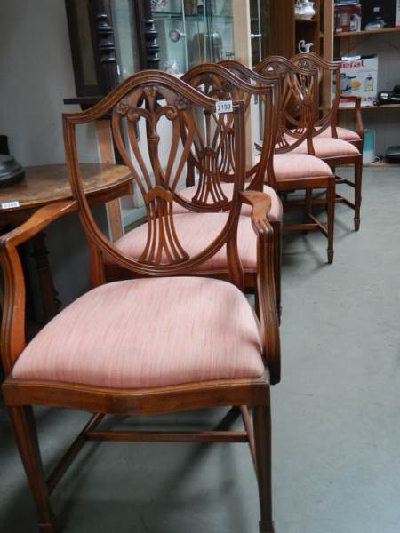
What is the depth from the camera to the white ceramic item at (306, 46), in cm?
397.3
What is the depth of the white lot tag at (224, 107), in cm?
112.2
